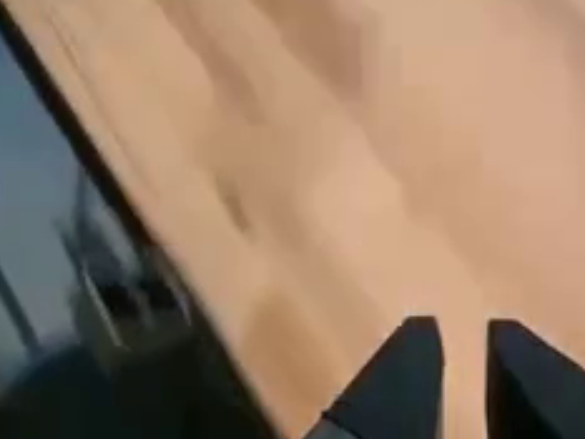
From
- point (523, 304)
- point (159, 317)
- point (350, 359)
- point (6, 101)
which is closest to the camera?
point (523, 304)

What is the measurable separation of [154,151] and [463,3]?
0.212 m

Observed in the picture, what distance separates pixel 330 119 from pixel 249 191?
6.5 cm

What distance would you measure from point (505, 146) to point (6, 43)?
39.0 centimetres

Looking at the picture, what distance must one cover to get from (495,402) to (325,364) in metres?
0.295

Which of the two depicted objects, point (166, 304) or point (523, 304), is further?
point (166, 304)

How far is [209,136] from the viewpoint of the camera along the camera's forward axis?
426 mm

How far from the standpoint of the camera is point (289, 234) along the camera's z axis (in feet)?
1.284

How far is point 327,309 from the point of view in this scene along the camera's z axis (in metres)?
0.378

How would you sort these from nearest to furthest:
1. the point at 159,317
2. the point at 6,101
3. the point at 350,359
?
the point at 350,359 < the point at 159,317 < the point at 6,101

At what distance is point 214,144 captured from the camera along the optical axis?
1.393ft

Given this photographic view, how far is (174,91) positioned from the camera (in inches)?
17.52

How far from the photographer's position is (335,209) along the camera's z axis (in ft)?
1.210

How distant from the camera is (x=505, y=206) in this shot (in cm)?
30.5

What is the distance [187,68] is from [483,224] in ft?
0.637

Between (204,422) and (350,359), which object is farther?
(204,422)

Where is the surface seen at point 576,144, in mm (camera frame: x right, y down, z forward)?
(102, -27, 282)

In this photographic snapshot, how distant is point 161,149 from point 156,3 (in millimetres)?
78

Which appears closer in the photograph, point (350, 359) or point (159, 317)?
point (350, 359)

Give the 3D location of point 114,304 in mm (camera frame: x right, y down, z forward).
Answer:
(-86, 42, 416)

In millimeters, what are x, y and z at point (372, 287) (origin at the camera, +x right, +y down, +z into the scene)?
(36, 30, 357)

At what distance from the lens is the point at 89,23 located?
1.630ft

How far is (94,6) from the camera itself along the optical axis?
0.493 meters
